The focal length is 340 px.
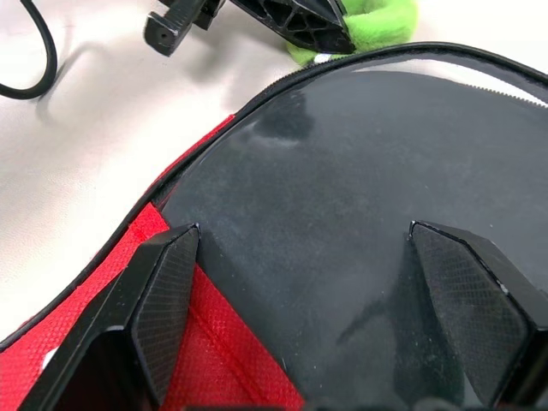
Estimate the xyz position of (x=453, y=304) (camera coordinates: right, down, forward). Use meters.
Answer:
(0.043, 0.023, 0.079)

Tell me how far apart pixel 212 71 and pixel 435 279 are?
14.5 cm

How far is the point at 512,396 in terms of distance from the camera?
0.06m

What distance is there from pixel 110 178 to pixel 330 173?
9.3 centimetres

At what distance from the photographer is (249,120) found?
0.13 m

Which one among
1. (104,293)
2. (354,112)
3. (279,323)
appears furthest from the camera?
(354,112)

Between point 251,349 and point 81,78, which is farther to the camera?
point 81,78

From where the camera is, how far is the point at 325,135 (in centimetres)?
12.6

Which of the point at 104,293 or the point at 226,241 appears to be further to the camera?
the point at 226,241

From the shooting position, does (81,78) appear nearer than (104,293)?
No

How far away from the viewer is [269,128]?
0.13 metres

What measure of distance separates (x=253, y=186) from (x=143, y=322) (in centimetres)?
6.3

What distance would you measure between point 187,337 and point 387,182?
0.268ft

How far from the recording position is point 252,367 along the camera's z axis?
84mm

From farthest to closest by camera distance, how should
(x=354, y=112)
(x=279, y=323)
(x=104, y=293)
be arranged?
1. (x=354, y=112)
2. (x=279, y=323)
3. (x=104, y=293)

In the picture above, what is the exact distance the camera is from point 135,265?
2.87 inches

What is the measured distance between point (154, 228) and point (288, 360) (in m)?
0.06

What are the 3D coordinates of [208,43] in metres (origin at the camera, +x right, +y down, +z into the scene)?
(-0.034, -0.090, 0.186)

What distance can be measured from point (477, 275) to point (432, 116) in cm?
7.9

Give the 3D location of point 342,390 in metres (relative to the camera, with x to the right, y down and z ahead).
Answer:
(0.019, 0.047, 0.086)

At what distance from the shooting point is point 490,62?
0.502ft

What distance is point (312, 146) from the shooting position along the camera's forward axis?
124 millimetres

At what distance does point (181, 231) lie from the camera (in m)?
0.09
